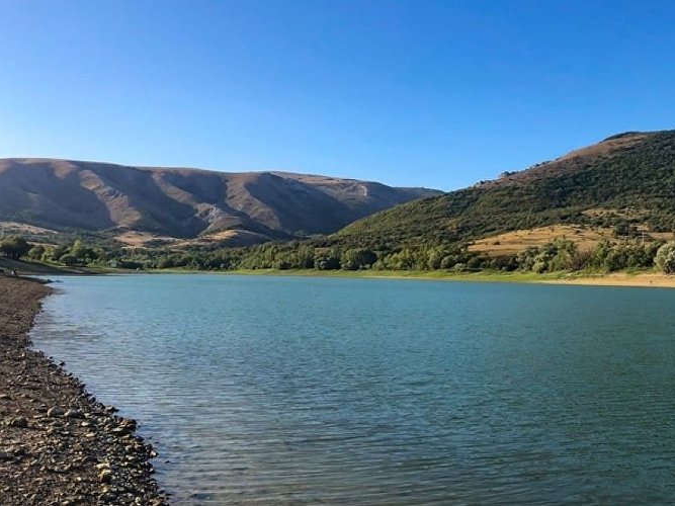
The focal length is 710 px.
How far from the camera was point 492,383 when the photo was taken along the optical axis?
77.3ft

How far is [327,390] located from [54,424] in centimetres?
865

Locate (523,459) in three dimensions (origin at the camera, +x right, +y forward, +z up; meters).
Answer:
(3.81, 14.54, -4.23)

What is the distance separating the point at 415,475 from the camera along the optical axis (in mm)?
13263

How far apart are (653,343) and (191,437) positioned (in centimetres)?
2842

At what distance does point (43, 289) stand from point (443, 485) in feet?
228

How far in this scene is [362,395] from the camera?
2086cm

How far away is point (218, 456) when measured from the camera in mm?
13975

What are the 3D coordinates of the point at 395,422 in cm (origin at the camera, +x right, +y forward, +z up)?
(142, 1750, -419)

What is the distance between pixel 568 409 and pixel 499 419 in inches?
109

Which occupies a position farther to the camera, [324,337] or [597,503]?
[324,337]

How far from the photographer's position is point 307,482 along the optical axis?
12.6m

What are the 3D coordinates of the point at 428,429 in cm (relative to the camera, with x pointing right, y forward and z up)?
(216, 1685, -420)

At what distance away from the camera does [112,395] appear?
1984 cm

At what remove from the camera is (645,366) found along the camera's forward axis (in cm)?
2815

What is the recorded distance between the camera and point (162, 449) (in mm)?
14235

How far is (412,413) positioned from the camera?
1862 cm

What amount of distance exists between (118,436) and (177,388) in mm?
6347

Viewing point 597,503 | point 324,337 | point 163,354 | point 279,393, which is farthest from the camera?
point 324,337

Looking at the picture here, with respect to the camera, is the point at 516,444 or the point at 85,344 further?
the point at 85,344

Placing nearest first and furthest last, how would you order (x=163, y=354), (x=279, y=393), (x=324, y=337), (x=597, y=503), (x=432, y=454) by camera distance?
(x=597, y=503)
(x=432, y=454)
(x=279, y=393)
(x=163, y=354)
(x=324, y=337)

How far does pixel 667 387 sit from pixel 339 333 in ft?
61.4
